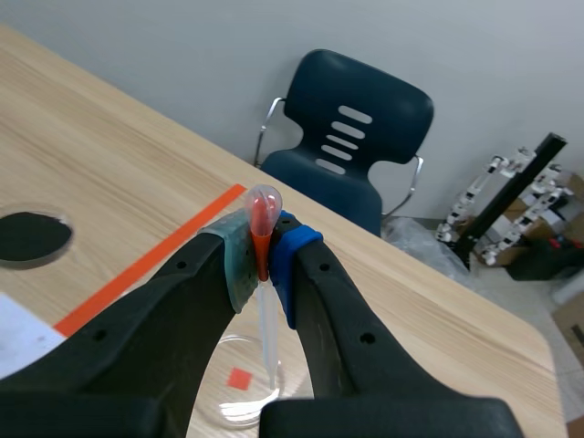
Need the camera-distance difference: point (376,131) minus the dropper seen at (265,220). [cm]
=> 101.2
Distance between point (325,169) and point (483,234) please
[cm]
=> 100.9
